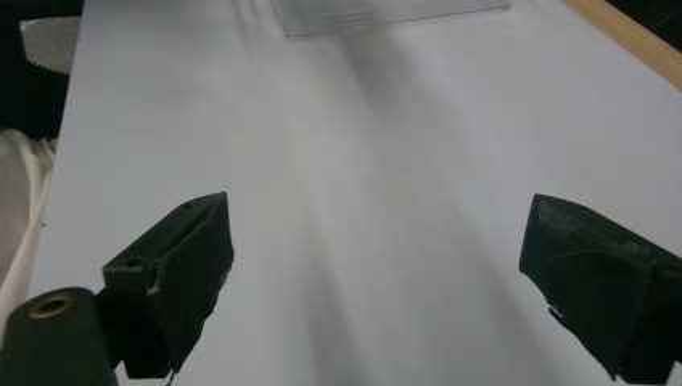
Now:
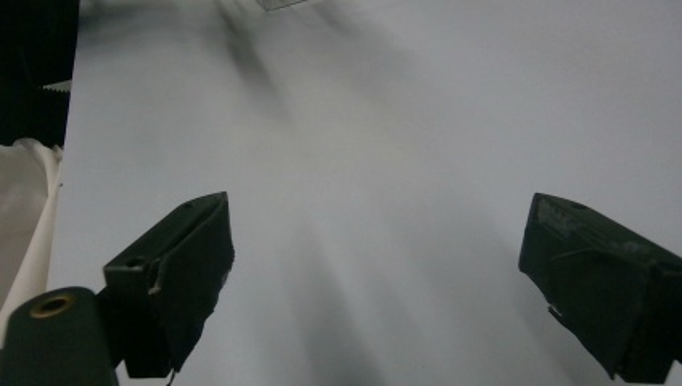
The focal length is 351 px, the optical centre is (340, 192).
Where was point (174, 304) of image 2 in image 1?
on the gripper
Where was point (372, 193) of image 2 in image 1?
[360, 304]
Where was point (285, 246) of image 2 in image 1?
[264, 352]
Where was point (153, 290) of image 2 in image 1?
on the gripper
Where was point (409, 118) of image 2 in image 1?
[412, 215]
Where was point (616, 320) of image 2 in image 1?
on the gripper
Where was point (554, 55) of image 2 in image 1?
[569, 164]
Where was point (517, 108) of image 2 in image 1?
[520, 226]
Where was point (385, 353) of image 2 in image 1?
out of view
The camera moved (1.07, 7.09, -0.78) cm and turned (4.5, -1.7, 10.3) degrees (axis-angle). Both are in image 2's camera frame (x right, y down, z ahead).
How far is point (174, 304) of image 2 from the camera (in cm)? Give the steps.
Match in image 1: it moves with the camera, so can't triangulate
Estimated depth: about 6.7 cm
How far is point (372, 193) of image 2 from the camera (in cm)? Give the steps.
Match in image 1: (360, 304)
Lens distortion: small
Without the rotation = (360, 304) rotated by (-4.5, 1.7, -10.3) degrees = (394, 329)
Parallax in y = 329 - 193 = 136 px
Pixels from centre = 329 - 192 = 137 px
Depth = (focal length * move down - pixels from centre * move ahead) / parallax = (351 * 7.09 - 137 * (-0.78)) / 136 = (2488.59 - (-106.86)) / 136 = 2595.45 / 136 = 19.1 cm
